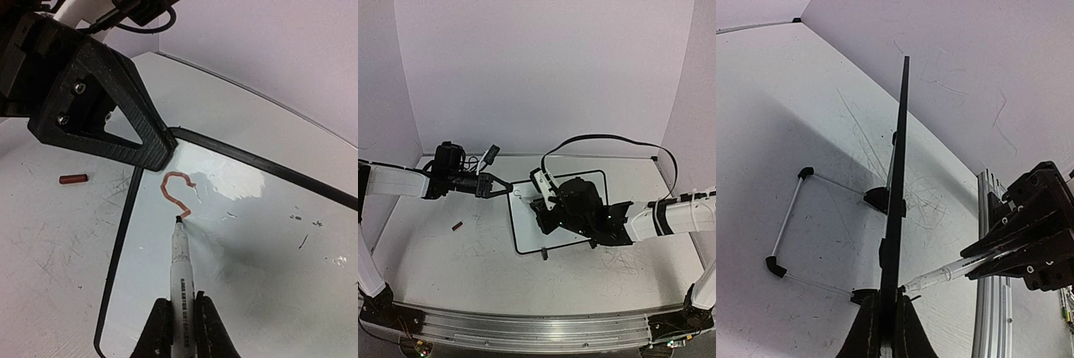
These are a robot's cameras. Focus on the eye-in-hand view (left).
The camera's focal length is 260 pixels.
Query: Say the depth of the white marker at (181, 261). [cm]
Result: 10.8
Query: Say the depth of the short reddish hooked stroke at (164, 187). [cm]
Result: 14.0
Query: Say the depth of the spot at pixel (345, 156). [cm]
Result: 41.2
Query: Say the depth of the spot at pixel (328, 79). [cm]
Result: 43.0
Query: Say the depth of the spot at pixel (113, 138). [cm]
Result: 15.2
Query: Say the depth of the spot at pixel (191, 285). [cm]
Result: 9.5
